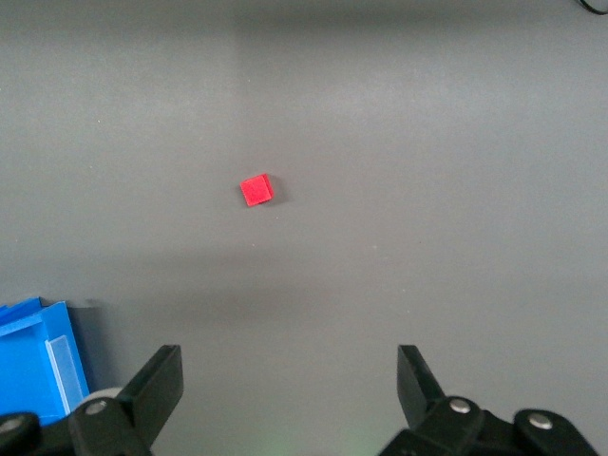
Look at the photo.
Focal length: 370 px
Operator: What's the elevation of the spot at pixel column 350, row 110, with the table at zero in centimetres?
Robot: 0.0
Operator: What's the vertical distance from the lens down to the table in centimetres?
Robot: 55.7
